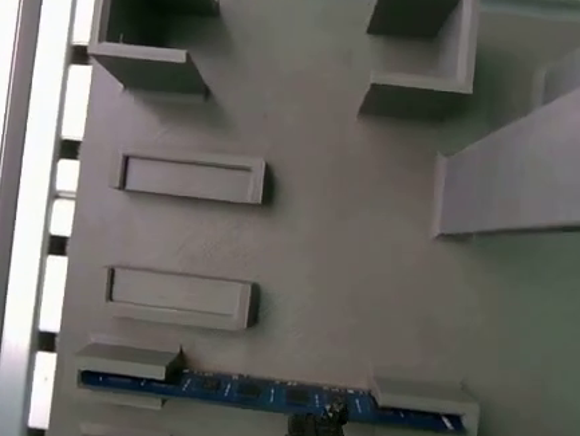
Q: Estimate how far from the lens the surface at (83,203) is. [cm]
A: 20.9 cm.
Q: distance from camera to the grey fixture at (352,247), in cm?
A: 20.7 cm.
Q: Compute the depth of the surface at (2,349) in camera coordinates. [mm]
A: 213 mm.
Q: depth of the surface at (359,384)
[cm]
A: 20.5 cm.
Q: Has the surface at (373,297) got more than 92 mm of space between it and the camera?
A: Yes.
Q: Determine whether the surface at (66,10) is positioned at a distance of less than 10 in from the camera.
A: Yes.
